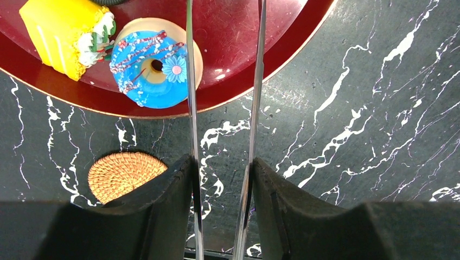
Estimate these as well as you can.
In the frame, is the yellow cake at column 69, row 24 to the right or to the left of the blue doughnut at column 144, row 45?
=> left
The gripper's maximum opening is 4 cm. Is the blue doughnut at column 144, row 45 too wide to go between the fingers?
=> yep
